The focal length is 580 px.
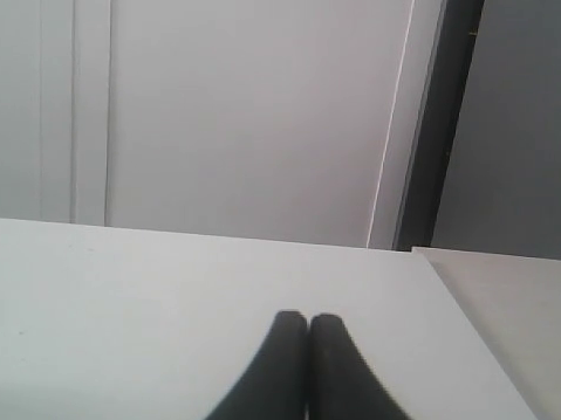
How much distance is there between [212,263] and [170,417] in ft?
0.791

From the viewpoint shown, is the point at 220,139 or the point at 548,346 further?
the point at 220,139

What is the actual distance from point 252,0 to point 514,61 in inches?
15.90

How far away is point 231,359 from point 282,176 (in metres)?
0.483

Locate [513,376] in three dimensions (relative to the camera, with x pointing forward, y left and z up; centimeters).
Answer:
(50.0, -20.3, -14.5)

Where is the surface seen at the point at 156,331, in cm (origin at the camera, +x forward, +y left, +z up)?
(50.3, 10.6, -10.4)

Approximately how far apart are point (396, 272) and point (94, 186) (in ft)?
1.668

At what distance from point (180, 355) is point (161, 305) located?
3.14 inches

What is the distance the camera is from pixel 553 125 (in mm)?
893

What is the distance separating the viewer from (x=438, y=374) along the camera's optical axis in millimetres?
486

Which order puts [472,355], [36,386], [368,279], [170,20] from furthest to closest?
[170,20]
[368,279]
[472,355]
[36,386]

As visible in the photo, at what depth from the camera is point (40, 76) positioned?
86.4 centimetres

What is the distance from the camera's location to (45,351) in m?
0.462

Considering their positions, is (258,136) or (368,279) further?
(258,136)

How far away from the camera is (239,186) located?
92.8 cm

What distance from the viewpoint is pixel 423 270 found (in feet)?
2.226

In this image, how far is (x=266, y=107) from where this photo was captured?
88.3cm

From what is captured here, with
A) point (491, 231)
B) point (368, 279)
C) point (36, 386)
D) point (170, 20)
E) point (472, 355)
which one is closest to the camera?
point (36, 386)

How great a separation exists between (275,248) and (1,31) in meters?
0.514

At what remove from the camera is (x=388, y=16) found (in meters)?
0.843

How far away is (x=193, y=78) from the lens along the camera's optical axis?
86.7cm

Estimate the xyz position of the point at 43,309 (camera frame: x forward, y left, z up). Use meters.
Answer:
(0.520, 0.206, -0.087)

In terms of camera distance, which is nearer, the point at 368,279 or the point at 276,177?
the point at 368,279
